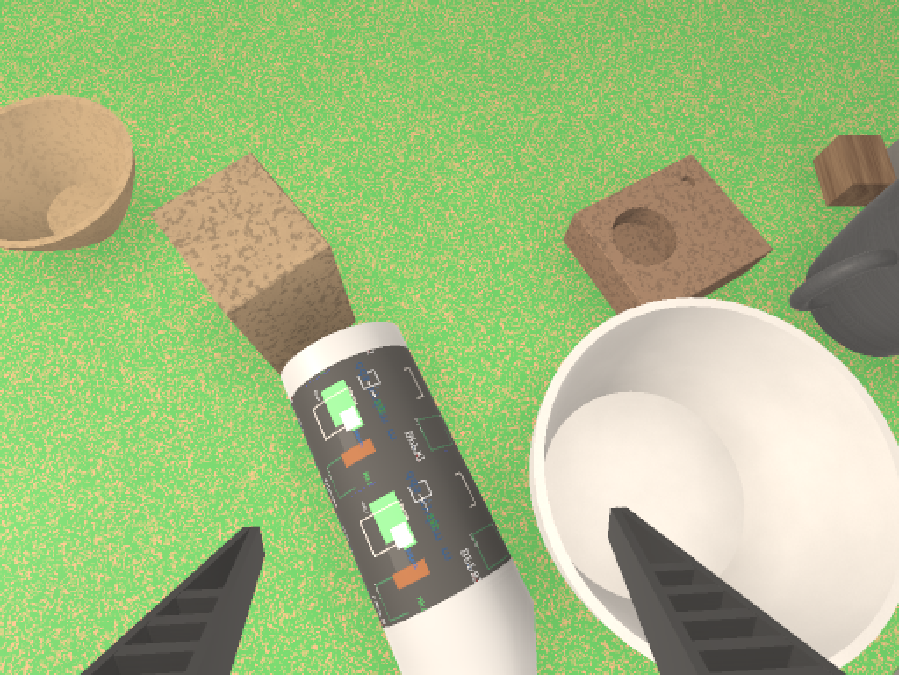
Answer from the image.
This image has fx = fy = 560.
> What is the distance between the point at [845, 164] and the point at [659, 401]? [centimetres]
21.6
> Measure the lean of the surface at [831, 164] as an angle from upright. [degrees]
0
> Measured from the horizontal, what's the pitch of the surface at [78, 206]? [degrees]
0
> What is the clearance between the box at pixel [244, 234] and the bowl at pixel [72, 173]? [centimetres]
5.8
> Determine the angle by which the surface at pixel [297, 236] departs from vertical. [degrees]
90
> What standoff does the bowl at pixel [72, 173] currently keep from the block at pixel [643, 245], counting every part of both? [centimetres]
26.7
